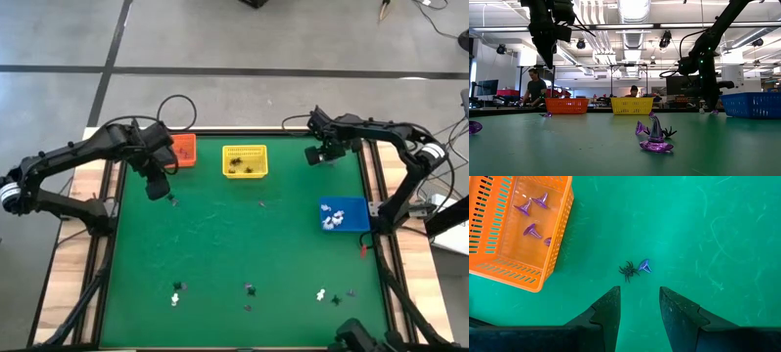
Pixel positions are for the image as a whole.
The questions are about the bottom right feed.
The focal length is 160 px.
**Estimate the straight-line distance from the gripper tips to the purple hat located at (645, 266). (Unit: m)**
0.14 m

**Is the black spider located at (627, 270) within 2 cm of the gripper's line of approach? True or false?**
false

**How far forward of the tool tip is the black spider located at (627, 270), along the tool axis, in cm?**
14 cm

